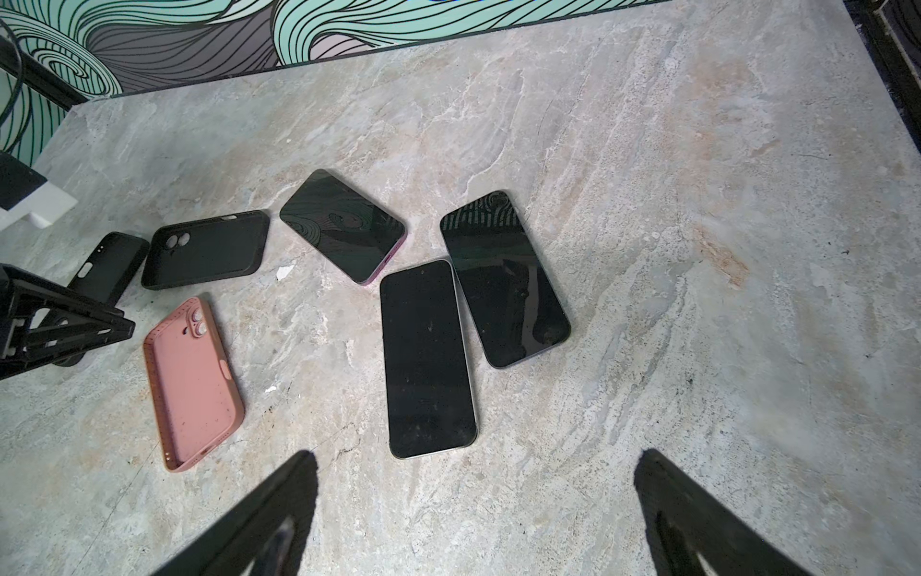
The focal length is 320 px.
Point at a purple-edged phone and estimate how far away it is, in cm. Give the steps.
Position in the image: (343, 224)
Edges: (320, 252), (366, 197)
Apparent span = √((366 - 320)² + (252 - 197)²) = 72 px
Actual span ≈ 7.1 cm
Distance from the camera = focal length × actual span / apparent span = 320 × 7.1 / 72 = 31.6 cm
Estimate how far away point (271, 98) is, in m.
0.458
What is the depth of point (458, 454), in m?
0.244
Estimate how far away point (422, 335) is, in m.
0.275
